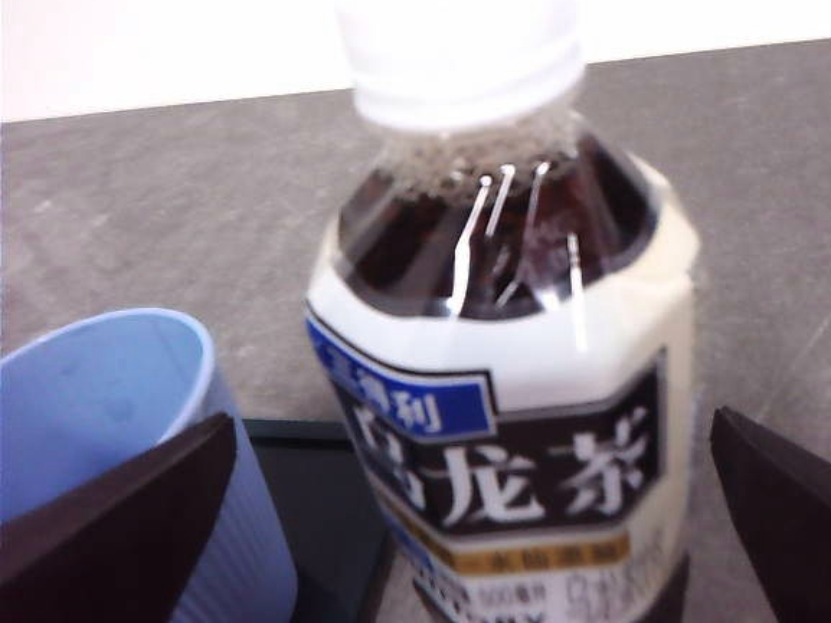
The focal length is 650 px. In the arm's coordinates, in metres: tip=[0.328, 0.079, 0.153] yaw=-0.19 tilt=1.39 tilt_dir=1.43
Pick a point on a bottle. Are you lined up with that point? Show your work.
Bottle: at (504, 366)
Spot straight below the gripper: (477, 431)
Gap right in the picture ≈ 0.011 m
Gap up in the picture ≈ -0.027 m (measured in the arm's xy plane; from this camera angle, the point appears above the landing spot)
Picture right, in the arm's axes = (cos(yaw), sin(yaw)) = (cos(-0.19), sin(-0.19)) = (0.982, -0.189)
Picture up, in the arm's axes = (-sin(yaw), cos(yaw)) = (0.189, 0.982)
Move = gap right * picture right + gap up * picture up = 0.011 * (0.982, -0.189) + (-0.027) * (0.189, 0.982) = (0.006, -0.029) m
New position = tip + move = (0.328, 0.079) + (0.006, -0.029) = (0.334, 0.050) m
Distance to move = sqrt(0.006^2 + (-0.029)^2) = 0.030 m
Lined up (within 0.02 m)? 0.030 >= 0.02, so no
